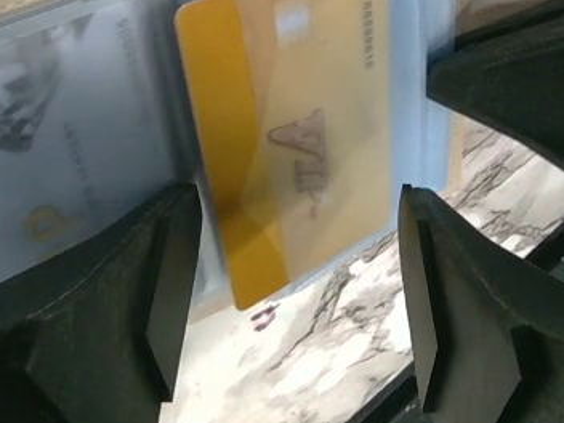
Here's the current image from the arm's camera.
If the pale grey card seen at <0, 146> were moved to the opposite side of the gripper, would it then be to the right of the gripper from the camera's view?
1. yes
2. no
1
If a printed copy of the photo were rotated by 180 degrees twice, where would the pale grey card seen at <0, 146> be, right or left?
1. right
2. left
2
